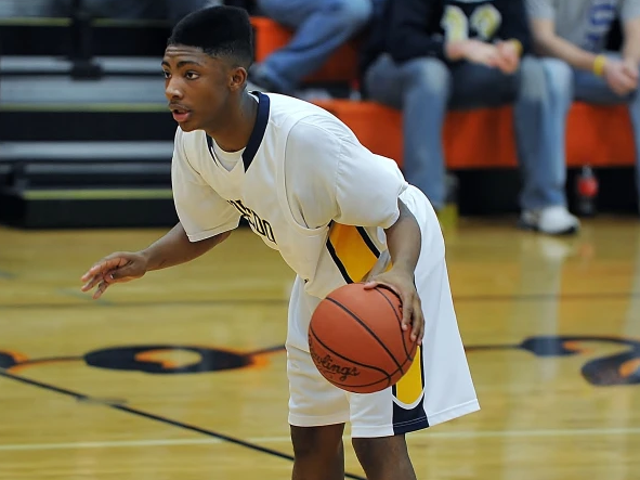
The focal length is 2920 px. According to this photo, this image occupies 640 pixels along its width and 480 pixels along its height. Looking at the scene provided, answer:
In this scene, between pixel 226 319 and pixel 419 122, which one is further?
pixel 419 122

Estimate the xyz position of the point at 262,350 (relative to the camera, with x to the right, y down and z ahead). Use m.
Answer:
(-0.20, 0.39, 10.22)

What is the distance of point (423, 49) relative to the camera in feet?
51.8

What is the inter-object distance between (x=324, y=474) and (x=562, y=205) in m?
10.6

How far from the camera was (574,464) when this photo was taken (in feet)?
24.6

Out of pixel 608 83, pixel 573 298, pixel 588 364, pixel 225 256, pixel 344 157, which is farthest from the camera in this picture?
pixel 608 83

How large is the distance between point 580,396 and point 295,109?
135 inches

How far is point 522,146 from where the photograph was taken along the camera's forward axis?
55.0 ft

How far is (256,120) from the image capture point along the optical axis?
569 cm

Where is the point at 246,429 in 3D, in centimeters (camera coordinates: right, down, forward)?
(-21, 53, 812)

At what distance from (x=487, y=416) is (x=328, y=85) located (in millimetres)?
9682

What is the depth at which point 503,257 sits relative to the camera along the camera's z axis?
1461 cm

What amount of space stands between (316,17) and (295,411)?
1068cm

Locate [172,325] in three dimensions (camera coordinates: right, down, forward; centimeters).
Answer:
(-56, 32, 1106)

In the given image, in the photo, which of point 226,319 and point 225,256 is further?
point 225,256

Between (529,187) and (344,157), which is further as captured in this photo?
(529,187)

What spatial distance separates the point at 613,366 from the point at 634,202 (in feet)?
31.2

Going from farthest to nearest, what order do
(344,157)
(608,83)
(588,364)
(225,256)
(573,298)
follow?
1. (608,83)
2. (225,256)
3. (573,298)
4. (588,364)
5. (344,157)

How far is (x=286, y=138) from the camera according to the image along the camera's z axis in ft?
18.5

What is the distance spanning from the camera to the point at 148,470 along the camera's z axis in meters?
7.30

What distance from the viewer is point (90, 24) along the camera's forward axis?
58.1 feet

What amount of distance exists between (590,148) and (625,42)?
2.67 feet

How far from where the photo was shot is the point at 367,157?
5666mm
